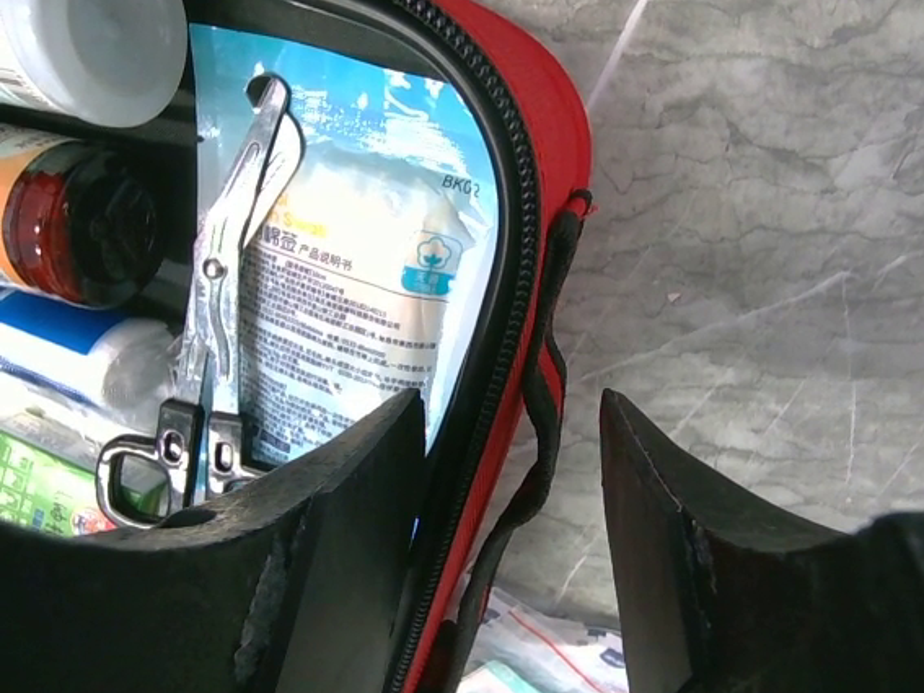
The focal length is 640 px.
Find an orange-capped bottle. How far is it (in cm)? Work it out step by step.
Pixel: (77, 214)
Edge pixels: (81, 141), (81, 305)
Span in the image = 305 - 141 = 164 px
True span ~ 4.4 cm
Depth = focal length * true span / span in the image = 640 * 4.4 / 164 = 17.2 cm
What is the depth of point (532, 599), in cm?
24.1
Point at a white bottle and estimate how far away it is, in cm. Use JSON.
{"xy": [92, 10], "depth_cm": 14.1}
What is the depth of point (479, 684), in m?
0.254
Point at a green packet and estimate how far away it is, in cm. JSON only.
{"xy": [49, 496], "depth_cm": 20.8}
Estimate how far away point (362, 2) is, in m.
0.127
